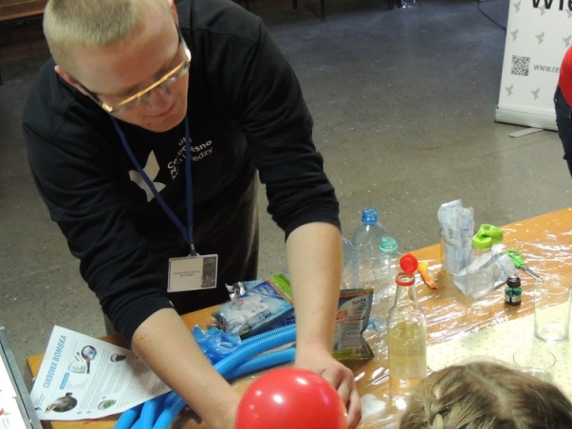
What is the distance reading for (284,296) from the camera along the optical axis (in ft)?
5.65

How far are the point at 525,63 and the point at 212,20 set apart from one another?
118 inches

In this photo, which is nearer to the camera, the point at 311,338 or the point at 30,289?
the point at 311,338

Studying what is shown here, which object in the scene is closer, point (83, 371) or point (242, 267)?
point (83, 371)

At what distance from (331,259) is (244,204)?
1.80 feet

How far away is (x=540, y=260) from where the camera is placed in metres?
1.85

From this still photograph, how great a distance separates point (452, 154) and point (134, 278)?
286cm

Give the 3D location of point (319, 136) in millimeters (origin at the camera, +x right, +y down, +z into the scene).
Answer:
(183, -430, 4479)

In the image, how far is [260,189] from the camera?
4.11 metres

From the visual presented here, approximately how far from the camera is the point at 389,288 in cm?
181

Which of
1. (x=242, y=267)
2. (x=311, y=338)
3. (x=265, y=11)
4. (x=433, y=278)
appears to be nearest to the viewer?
(x=311, y=338)

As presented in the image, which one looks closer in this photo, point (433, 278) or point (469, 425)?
point (469, 425)

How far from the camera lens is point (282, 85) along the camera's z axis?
1630 mm

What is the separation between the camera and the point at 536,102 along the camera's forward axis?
4.31m

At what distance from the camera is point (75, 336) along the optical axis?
5.48 ft

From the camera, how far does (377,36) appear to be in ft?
19.2

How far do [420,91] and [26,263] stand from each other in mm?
2531

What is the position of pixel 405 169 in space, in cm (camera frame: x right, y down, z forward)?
(60, -22, 406)

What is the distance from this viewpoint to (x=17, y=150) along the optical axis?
4.65 m

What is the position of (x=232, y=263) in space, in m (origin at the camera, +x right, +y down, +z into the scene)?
(-0.14, 0.13, 2.17)

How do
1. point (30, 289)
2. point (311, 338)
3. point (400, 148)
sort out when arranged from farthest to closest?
point (400, 148) > point (30, 289) > point (311, 338)

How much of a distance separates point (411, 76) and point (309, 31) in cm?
122

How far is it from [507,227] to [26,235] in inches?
100
